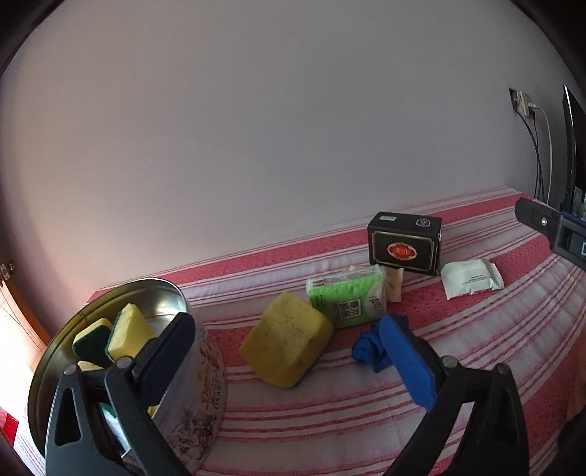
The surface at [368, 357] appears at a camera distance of 142mm.
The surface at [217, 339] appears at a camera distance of 220mm.
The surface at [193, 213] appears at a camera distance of 369mm.
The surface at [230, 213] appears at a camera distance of 376mm.
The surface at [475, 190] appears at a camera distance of 387mm.
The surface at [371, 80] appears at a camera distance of 282mm.
